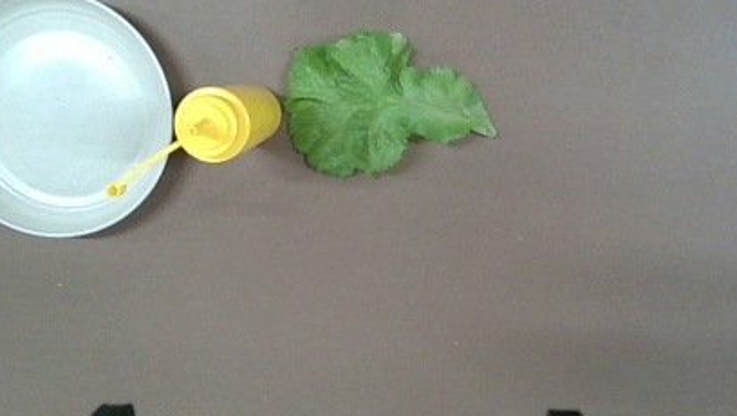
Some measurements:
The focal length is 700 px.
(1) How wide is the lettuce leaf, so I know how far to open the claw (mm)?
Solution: 142 mm
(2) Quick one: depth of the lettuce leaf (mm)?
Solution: 564 mm
